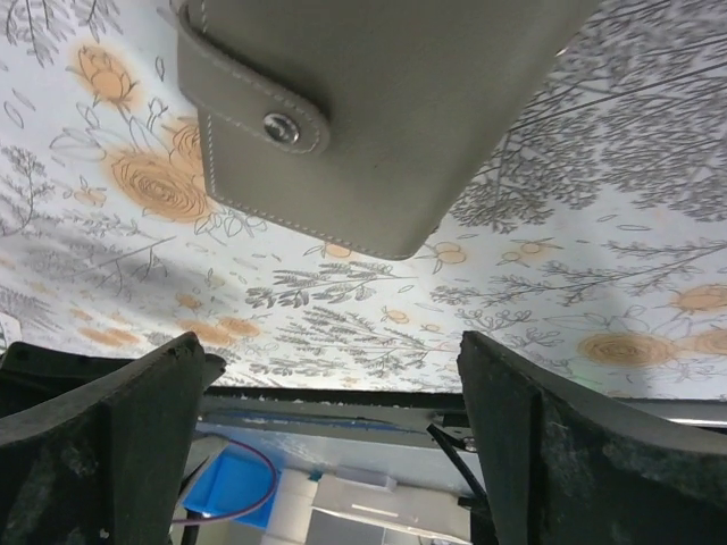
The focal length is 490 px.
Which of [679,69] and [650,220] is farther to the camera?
[650,220]

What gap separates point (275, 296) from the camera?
0.873 feet

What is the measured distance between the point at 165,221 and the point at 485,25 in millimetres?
170

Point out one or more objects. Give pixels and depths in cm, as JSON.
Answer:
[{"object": "card holder", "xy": [382, 102], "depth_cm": 11.4}]

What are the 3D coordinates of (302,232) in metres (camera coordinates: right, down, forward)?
(-0.021, -0.014, 0.170)

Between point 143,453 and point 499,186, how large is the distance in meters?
0.124

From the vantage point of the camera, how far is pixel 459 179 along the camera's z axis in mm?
133

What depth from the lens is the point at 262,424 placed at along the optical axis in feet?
1.934

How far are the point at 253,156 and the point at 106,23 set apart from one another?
0.054 metres

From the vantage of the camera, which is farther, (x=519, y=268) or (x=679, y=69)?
(x=519, y=268)

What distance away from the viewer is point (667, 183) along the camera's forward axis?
14.2 centimetres

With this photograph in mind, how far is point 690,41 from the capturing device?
0.353 ft

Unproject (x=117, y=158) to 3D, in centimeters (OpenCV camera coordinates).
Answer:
(-9.6, -4.4, 18.5)

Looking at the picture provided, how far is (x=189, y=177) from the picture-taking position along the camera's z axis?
186 mm

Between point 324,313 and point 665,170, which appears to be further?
point 324,313

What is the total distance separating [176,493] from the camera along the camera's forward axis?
0.120 m

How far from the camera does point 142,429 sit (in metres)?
0.099

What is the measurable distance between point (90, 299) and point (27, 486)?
1.029 feet
